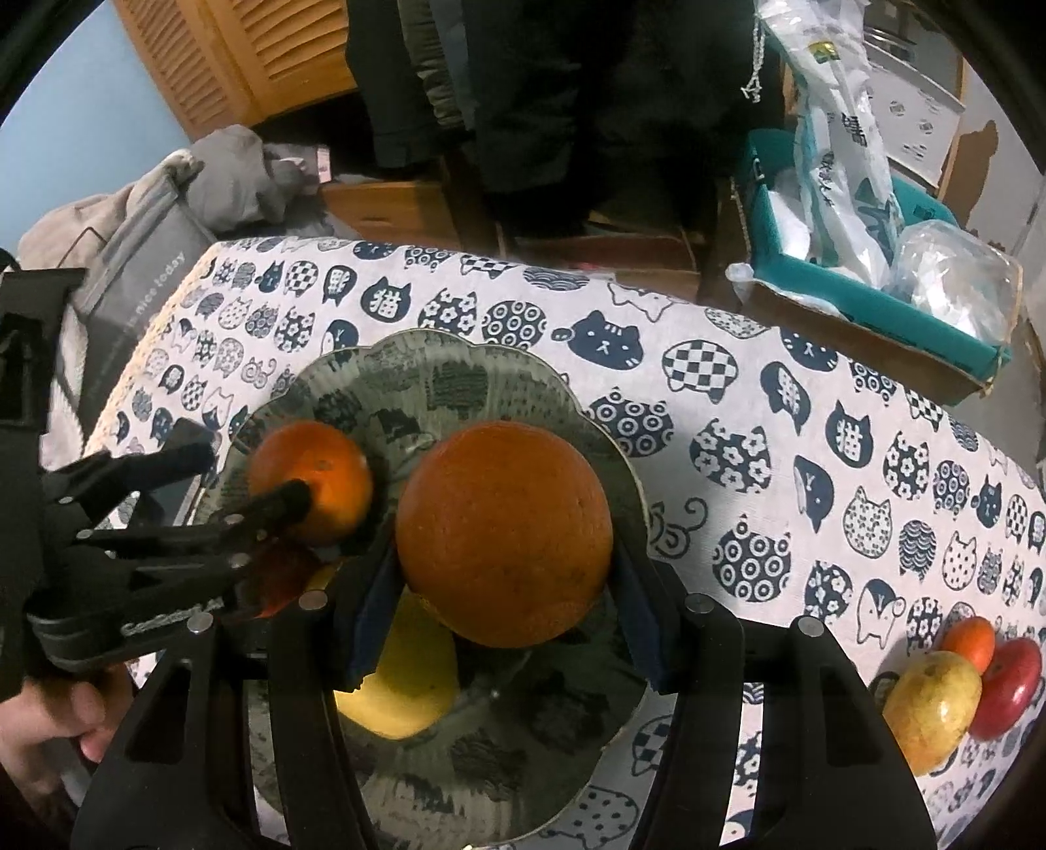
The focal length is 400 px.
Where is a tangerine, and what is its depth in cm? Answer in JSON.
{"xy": [503, 514], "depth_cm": 9.0}
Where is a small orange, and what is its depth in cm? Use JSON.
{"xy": [306, 450], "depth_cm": 17.4}
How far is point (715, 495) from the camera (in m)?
0.150
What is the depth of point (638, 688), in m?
0.125
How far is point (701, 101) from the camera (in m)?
0.271
